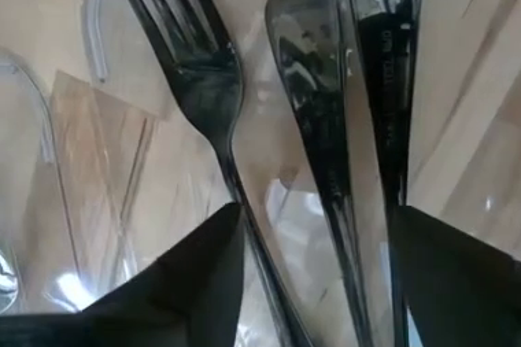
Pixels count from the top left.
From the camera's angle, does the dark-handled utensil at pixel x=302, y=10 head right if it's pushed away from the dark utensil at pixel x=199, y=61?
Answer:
yes
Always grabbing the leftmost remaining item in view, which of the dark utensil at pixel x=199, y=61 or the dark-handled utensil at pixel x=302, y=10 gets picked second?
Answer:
the dark-handled utensil
